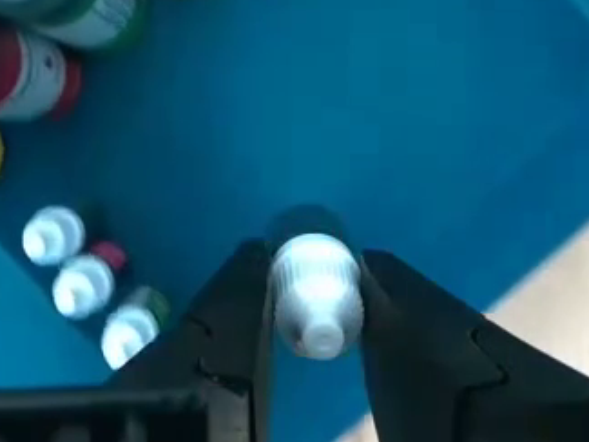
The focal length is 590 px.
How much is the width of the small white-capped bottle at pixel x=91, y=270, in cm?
I'd put it at 1.9 cm.
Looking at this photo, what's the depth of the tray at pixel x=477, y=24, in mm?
Approximately 225 mm.
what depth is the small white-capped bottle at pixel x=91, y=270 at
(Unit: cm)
The camera is 19.7 cm from the small white-capped bottle at pixel x=91, y=270.
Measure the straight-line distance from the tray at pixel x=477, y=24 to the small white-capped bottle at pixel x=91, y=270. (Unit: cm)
Straight line: 16.9 cm.
